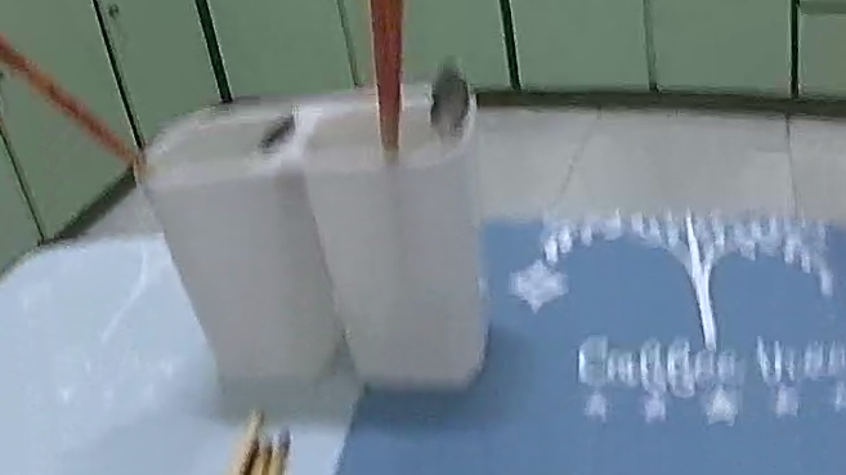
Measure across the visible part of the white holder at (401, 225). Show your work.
Actual size ≈ 6.8 cm
Edge pixels: (321, 244), (479, 235)
Apparent size = √((479 - 321)² + (244 - 235)²) = 158 px
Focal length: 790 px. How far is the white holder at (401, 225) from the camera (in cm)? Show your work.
Distance = focal length × actual size / apparent size = 790 × 6.8 / 158 = 34.0 cm
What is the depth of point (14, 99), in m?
1.63
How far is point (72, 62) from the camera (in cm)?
179.5
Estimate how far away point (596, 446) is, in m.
0.32
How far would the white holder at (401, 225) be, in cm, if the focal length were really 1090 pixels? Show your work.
Distance = focal length × actual size / apparent size = 1090 × 6.8 / 158 = 46.9 cm
